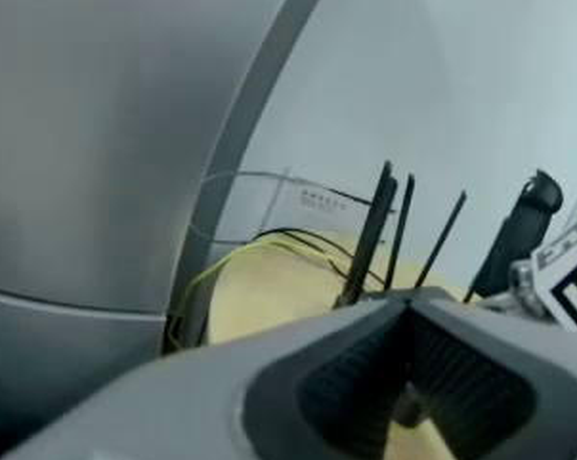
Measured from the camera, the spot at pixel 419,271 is 62.6 centimetres away.
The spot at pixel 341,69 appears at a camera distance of 51.6 centimetres.
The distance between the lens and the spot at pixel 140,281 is 31.3 centimetres.
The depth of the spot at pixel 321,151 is 60.3 centimetres.
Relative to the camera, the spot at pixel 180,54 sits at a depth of 20.9 centimetres.
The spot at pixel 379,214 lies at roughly 27.4 centimetres from the camera.
